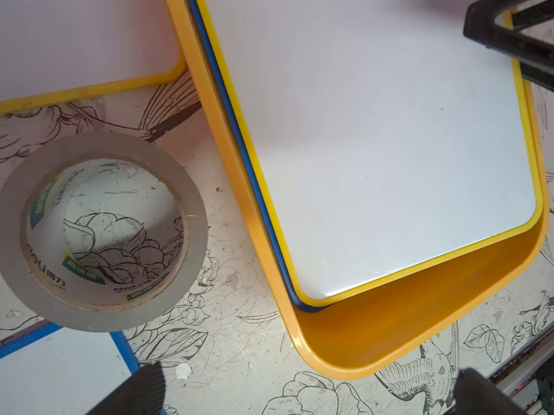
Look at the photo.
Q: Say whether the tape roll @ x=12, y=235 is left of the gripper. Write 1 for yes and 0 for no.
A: 1
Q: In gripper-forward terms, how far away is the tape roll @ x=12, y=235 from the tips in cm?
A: Close to 6.8 centimetres.
